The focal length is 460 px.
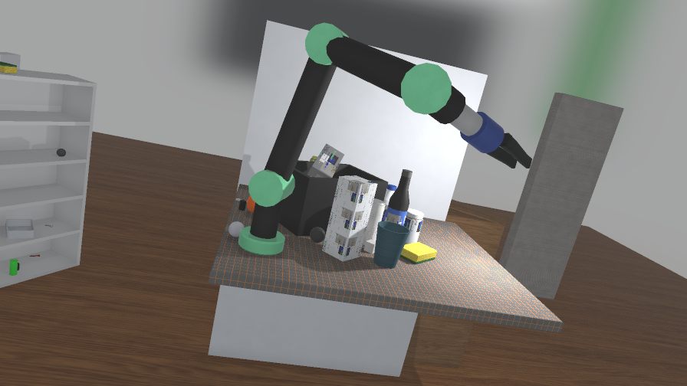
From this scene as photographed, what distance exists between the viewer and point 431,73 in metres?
0.778

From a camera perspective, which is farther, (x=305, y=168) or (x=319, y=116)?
(x=319, y=116)

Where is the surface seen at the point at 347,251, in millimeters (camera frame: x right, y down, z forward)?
(11, 150, 1191)

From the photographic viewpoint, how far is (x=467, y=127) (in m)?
0.875

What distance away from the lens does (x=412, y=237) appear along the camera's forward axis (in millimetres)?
1413

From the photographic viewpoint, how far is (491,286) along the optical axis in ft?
4.132

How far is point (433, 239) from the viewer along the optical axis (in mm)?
1557

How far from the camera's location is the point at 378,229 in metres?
1.207

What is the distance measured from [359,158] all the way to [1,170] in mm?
1686

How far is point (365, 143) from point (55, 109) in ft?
5.265

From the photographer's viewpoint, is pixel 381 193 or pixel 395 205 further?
pixel 381 193

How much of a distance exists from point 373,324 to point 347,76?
1066 mm

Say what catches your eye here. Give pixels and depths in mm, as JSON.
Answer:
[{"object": "box", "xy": [326, 162], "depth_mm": 1344}, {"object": "ball", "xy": [235, 228], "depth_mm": 1166}, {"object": "cup", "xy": [389, 243], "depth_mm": 1188}]

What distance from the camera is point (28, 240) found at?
217.0cm

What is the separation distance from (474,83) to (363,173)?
25.76 inches

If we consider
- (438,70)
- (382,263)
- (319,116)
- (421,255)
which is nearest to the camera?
(438,70)

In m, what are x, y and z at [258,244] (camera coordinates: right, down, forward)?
(-0.201, 0.123, 1.103)

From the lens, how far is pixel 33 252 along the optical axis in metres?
2.432
